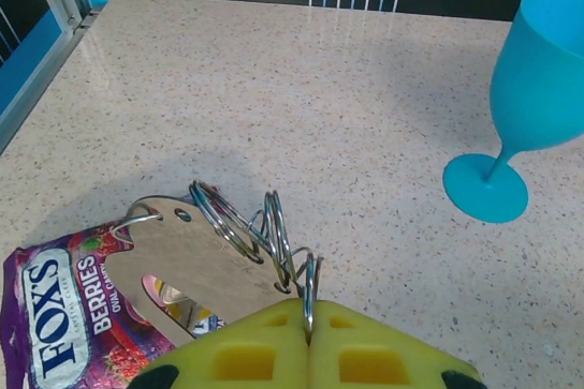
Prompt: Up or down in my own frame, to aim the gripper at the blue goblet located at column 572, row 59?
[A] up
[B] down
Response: [A]

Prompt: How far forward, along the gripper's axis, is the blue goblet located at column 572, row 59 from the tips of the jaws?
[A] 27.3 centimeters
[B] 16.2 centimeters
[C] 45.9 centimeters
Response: [B]

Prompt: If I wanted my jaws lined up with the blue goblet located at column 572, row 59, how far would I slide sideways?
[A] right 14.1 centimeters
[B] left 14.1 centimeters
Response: [A]

